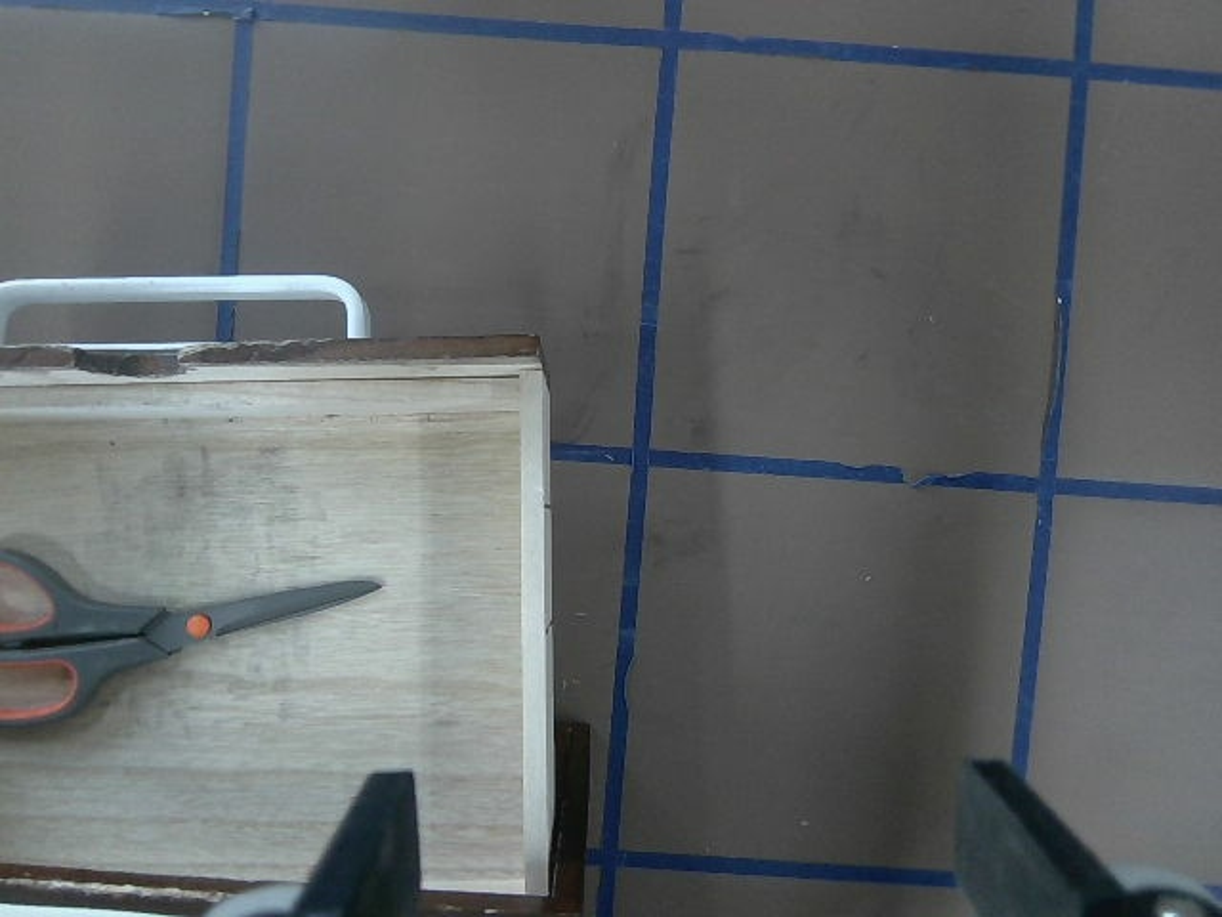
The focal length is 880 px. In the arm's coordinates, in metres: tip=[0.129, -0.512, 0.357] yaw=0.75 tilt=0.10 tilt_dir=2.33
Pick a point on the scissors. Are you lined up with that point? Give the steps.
Scissors: at (65, 640)
Going straight down, the gripper lands at: (640, 565)
Offset right in the image ≈ -0.252 m
Offset up in the image ≈ -0.014 m
Image right, in the arm's axes = (cos(yaw), sin(yaw)) = (cos(0.75), sin(0.75)) = (0.732, 0.682)
Image up, in the arm's axes = (-sin(yaw), cos(yaw)) = (-0.682, 0.732)
Move = offset right × image right + offset up × image up = -0.252 × (0.732, 0.682) + (-0.014) × (-0.682, 0.732) = (-0.175, -0.182) m
New position = tip + move = (0.129, -0.512) + (-0.175, -0.182) = (-0.046, -0.694) m
Length of the move = √((-0.175)² + (-0.182)²) = 0.252 m
Lined up (within 0.02 m)? 0.252 ≥ 0.02, so no
